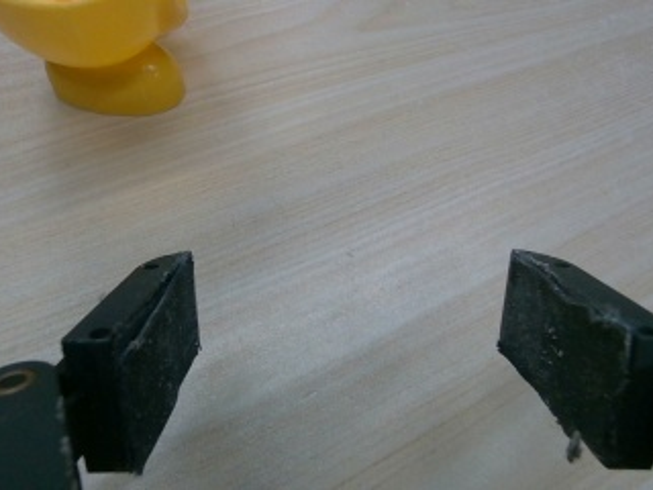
Of the spot at pixel (611, 256) and the dish located at (103, 47), the one farther from the camera is the spot at pixel (611, 256).
For the spot at pixel (88, 29) versus the spot at pixel (223, 111), closer to the camera is the spot at pixel (88, 29).
The distance from the camera to the spot at pixel (405, 344) comes out to 132 millimetres.
